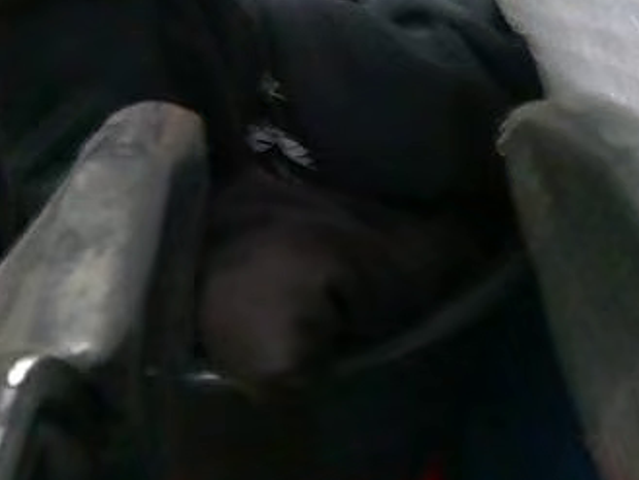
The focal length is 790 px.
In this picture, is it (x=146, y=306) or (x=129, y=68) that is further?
(x=129, y=68)

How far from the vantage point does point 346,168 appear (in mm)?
303

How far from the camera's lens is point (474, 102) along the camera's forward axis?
11.65 inches

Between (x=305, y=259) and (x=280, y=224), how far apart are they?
0.056 ft

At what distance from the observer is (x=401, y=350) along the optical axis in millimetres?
276

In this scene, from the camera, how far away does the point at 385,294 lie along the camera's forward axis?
28.5cm

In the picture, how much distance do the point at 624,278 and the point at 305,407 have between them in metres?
0.20

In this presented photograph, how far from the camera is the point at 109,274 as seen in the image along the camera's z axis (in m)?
0.06

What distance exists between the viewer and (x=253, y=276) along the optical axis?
0.887 feet

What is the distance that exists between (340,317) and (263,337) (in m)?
0.03

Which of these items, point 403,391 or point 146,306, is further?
point 403,391

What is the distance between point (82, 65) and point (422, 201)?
135 millimetres

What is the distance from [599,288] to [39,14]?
222 millimetres

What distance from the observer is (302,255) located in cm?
28.2

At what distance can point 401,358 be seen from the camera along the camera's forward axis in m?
0.28

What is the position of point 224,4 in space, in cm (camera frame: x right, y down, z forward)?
(-3.4, -8.4, 27.4)

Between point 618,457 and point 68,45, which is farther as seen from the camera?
point 68,45

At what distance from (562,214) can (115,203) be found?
0.05 metres

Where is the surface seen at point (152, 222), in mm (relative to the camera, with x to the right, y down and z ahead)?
(-15, -2, 68)

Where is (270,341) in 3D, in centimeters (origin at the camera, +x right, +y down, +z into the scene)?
(-1.6, 3.2, 25.6)

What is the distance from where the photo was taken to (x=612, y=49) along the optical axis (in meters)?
0.20
